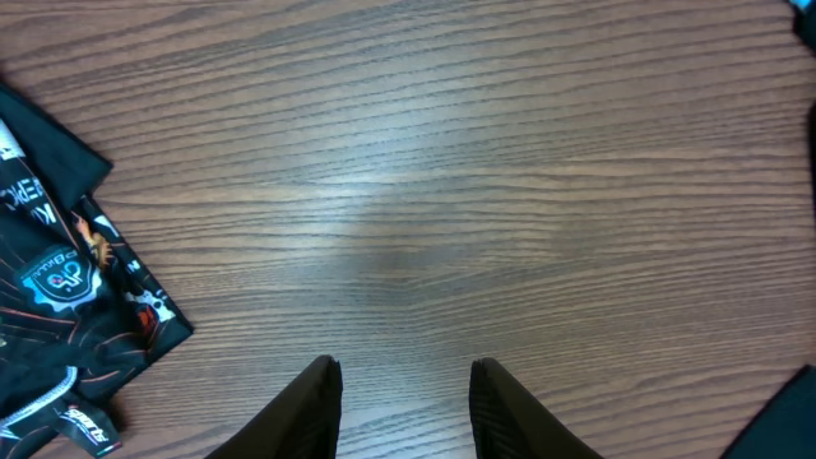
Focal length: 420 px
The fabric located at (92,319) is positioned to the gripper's left.
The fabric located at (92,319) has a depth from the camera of 10.1 inches.
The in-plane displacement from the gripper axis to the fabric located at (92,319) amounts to 7.7 inches to the left and 3.5 inches down.
